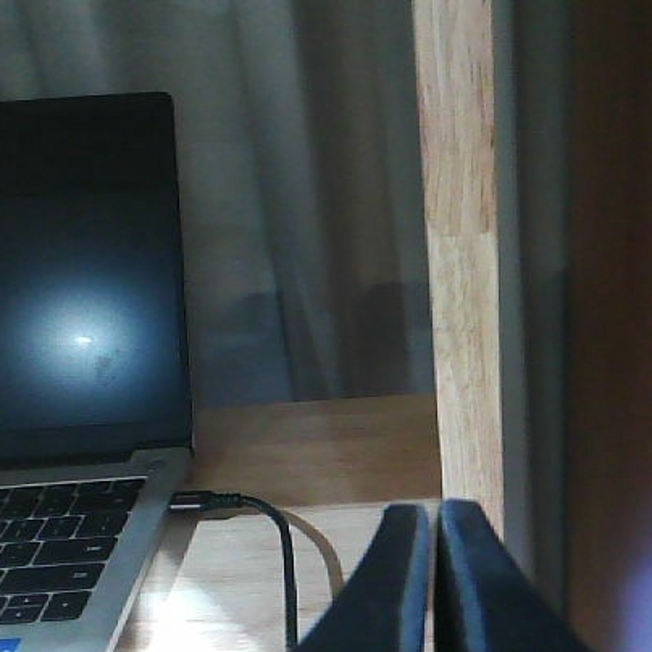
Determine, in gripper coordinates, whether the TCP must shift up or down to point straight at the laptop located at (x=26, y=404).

You'd move down.

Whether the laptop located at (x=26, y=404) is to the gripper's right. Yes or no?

No.

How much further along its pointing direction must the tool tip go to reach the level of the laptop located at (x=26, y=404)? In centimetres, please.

About 34.0 centimetres, forward only.

